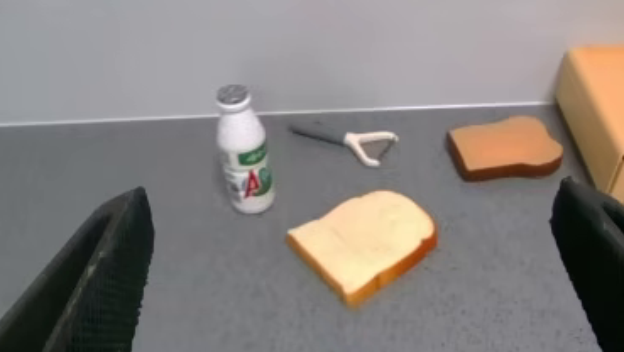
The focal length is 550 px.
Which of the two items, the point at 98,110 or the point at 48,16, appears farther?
the point at 98,110

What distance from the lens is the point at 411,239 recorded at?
21.38 inches

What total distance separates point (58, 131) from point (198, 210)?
0.975ft

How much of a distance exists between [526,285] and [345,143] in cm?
28.2

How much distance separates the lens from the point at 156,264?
1.876ft

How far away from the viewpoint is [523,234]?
0.563m

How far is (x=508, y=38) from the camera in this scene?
69.1 centimetres

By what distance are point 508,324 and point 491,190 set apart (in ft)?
0.594

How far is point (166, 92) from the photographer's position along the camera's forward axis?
764mm

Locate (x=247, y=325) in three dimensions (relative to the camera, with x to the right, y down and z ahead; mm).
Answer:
(-60, 141, 504)

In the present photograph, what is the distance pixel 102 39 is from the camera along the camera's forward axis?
72.2 centimetres

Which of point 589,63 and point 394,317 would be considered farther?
point 589,63

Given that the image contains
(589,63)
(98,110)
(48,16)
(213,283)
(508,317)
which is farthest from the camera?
(98,110)

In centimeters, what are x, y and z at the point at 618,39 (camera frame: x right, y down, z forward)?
(37.6, -16.6, 68.5)

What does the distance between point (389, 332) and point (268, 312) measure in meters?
0.117

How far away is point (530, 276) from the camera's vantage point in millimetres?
520

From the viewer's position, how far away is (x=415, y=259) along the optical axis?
54.0cm

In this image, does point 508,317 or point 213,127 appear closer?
point 508,317

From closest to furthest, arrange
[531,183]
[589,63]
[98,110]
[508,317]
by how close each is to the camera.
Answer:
[508,317], [531,183], [589,63], [98,110]

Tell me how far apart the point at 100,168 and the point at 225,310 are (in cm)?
30.5

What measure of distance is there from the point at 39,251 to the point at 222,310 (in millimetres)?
238

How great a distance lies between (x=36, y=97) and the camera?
78.0 centimetres

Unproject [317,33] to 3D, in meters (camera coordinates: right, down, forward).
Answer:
(0.006, -0.177, 0.702)
